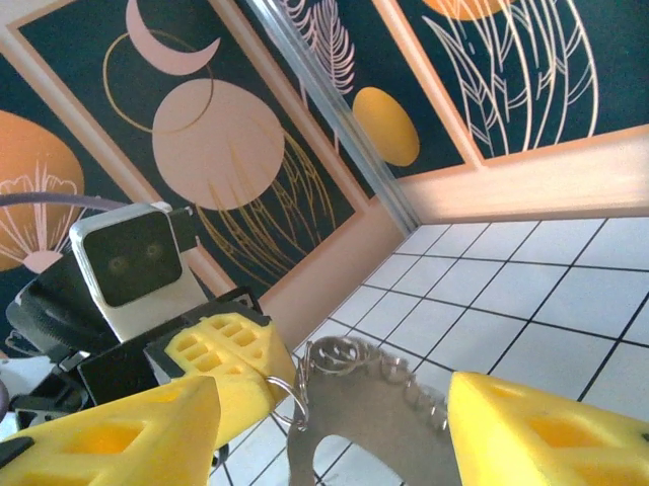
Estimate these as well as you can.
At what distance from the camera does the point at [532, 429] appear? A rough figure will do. 7 cm.
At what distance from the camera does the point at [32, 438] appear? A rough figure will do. 6 cm.
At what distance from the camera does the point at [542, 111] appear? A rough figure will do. 54 cm.
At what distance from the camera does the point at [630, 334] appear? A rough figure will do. 39 cm.
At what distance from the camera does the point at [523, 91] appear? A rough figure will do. 54 cm.
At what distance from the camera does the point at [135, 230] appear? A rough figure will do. 19 cm.
